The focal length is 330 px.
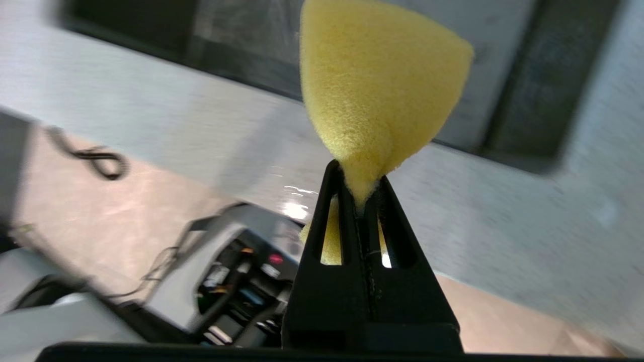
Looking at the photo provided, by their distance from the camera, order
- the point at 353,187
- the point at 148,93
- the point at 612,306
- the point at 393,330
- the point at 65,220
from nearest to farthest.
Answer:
the point at 393,330 < the point at 353,187 < the point at 612,306 < the point at 148,93 < the point at 65,220

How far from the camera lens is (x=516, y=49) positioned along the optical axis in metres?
0.447

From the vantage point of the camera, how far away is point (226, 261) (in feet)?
3.465

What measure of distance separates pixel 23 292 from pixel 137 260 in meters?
1.171

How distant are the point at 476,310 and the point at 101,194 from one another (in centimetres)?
160.0

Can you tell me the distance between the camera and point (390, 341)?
0.062 metres

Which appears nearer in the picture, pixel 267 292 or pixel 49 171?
pixel 267 292

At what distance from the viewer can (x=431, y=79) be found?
0.337 feet

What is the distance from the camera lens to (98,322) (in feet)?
1.192

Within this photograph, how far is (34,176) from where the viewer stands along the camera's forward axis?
153.2 centimetres

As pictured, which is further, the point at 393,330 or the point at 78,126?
the point at 78,126

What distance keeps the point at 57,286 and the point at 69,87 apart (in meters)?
0.233

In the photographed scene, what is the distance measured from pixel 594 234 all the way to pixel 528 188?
0.059 meters

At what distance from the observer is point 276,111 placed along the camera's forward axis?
0.292 meters

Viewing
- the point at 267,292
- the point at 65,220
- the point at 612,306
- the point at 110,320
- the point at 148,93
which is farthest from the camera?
the point at 65,220

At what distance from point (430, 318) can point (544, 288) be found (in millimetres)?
247

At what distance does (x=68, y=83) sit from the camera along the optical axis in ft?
1.112

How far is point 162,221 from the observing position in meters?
1.362

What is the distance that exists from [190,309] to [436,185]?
1073 mm

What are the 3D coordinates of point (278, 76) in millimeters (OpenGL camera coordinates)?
(-74, 171, -528)

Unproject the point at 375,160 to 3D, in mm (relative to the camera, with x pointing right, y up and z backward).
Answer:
(16, 7, -100)

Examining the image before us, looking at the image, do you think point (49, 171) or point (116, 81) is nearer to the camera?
point (116, 81)

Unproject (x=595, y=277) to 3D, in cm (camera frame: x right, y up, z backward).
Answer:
(21.0, -7.4, -24.8)
